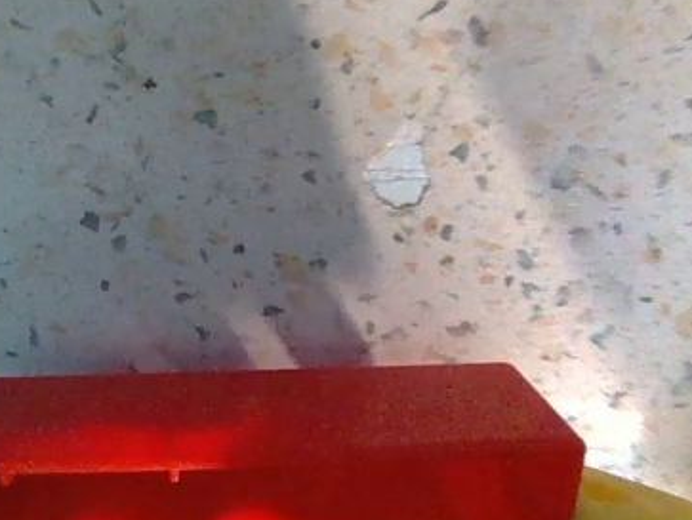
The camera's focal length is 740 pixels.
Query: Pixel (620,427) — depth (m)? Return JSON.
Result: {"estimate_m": 0.11}
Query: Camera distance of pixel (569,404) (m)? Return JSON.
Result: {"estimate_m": 0.11}
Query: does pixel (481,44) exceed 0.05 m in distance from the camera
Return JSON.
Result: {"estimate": true}
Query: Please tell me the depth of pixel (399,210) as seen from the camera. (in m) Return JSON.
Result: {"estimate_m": 0.10}
